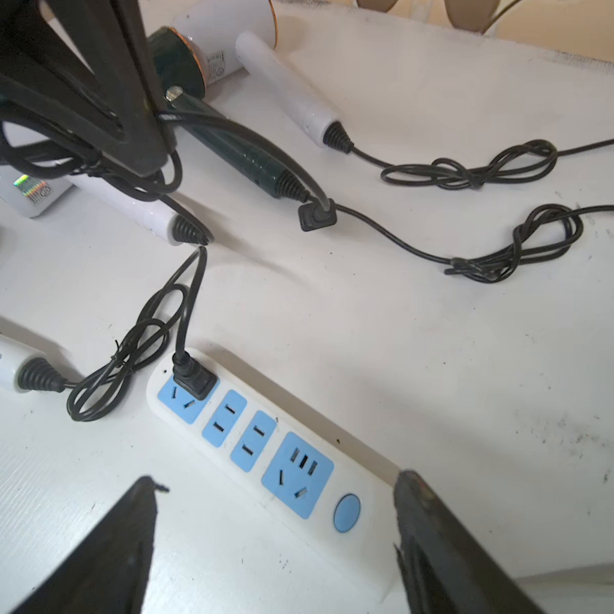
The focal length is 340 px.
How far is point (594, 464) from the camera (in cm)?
21.9
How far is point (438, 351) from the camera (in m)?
0.261
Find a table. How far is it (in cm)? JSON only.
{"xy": [463, 372], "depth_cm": 25.2}
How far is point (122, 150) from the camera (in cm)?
14.4
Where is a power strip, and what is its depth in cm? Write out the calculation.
Pixel: (243, 442)
Opposite edges: (162, 359), (395, 554)
Size in pixels = √((395 − 162)² + (554 − 359)²) = 304 px
Actual size ≈ 18.4 cm
Distance = focal length × actual size / size in pixels = 340 × 18.4 / 304 = 20.6 cm
